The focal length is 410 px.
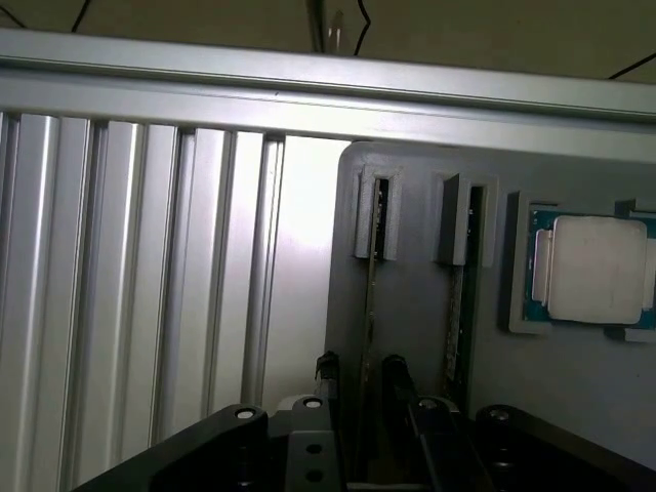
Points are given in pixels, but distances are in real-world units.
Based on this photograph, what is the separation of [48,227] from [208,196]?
0.075 m

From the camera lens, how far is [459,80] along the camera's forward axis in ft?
0.585

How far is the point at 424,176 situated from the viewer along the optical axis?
0.173 meters

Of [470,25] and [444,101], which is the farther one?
[470,25]

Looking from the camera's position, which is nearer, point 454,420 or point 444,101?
point 454,420

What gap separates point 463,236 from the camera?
150mm

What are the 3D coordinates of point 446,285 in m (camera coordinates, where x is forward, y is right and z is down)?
(0.172, 0.051, 0.015)

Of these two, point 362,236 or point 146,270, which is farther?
point 146,270

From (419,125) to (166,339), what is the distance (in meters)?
0.150

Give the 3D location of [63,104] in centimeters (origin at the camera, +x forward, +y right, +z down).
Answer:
(18.0, -11.9, -6.6)

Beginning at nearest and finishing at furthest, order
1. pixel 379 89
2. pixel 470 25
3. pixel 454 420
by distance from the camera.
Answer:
pixel 454 420, pixel 379 89, pixel 470 25

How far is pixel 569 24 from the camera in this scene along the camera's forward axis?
3.307 feet

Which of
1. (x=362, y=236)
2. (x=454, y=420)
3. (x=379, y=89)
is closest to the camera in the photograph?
(x=454, y=420)

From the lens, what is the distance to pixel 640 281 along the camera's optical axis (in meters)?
0.157

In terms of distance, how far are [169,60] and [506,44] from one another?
107.0 cm

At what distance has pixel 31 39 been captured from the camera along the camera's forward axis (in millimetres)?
178

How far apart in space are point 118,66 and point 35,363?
0.140m

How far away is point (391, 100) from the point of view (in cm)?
18.3

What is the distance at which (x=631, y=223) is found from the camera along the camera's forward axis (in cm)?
15.8

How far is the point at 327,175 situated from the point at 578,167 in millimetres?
110

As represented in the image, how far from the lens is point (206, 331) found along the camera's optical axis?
0.599 ft

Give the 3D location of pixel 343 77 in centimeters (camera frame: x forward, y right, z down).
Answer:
(17.8, 0.7, -7.7)

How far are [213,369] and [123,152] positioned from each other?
0.107 metres
